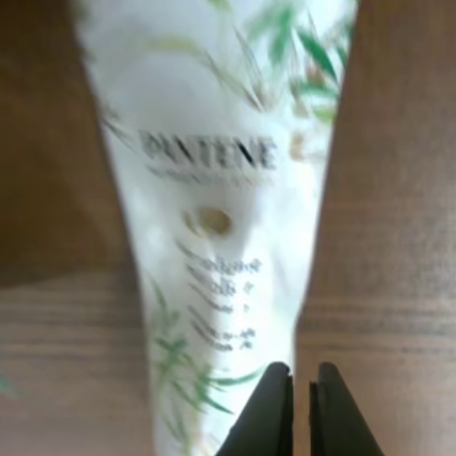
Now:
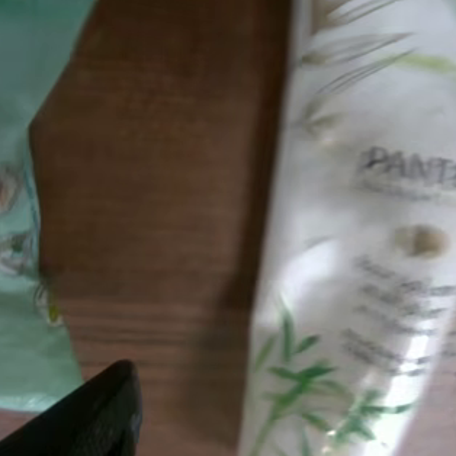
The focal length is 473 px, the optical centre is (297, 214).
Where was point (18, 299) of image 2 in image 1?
out of view
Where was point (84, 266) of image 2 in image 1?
[5, 261]
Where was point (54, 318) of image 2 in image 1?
out of view
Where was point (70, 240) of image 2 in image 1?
out of view
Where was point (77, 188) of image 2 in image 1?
out of view
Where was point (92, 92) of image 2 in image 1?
out of view
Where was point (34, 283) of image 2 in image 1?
out of view
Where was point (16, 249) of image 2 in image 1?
out of view
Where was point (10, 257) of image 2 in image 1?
out of view
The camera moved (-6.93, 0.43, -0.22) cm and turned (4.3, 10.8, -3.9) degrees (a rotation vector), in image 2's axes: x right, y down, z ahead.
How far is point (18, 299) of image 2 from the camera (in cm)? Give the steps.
Match in image 1: out of view, so can't triangulate
Depth by eye ≈ 11.8 cm
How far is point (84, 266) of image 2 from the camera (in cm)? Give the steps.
Match in image 1: (5, 261)
Lens distortion: small
With the camera's turn undone = (5, 261) rotated by (-4.3, -10.8, 3.9) degrees = (-145, 281)
Shift in x = -145 - 84 = -229 px
Pixels from centre = -145 - 297 = -442 px
Depth = (focal length * move right - pixels from centre * move ahead) / shift = (473 * (-6.93) - (-442) * (-0.22)) / (-229) = (-3277.89 - 97.24) / (-229) = -3375.13 / (-229) = 14.7 cm
